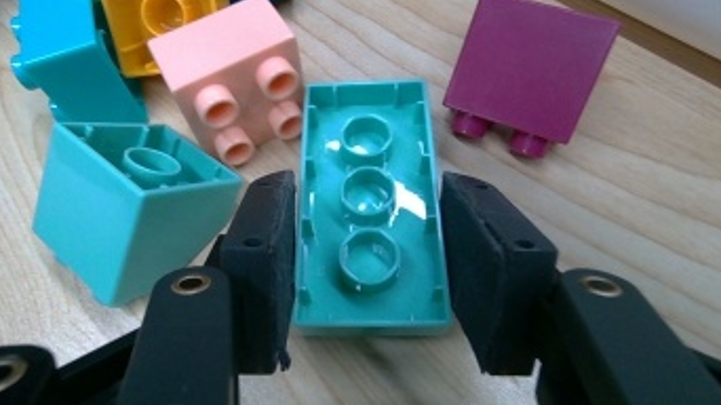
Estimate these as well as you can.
<question>Turn the image upside down: which of the salmon-pink brick at (226, 58) or the turquoise brick at (135, 193) would now appear lower?</question>
<answer>The salmon-pink brick.</answer>
<question>After a quarter turn clockwise of the image, which of the salmon-pink brick at (226, 58) or the turquoise brick at (135, 193) lies closer to the left edge?</question>
<answer>The turquoise brick.</answer>
